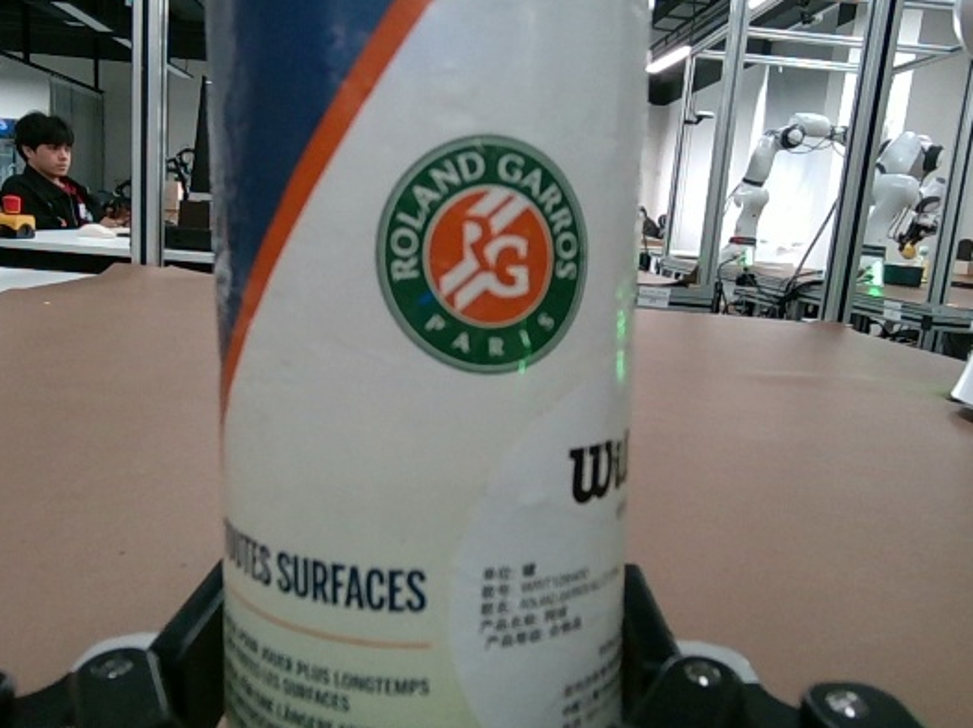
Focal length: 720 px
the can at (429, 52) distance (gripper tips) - 12.3cm
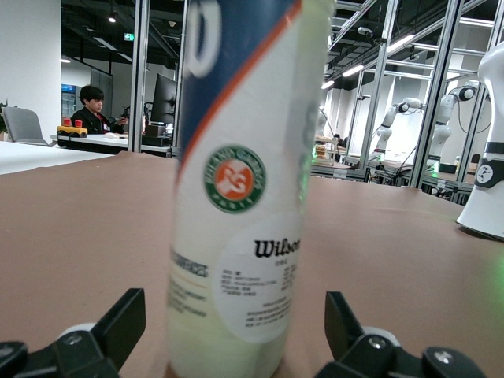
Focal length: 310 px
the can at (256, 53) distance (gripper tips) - 12.6cm
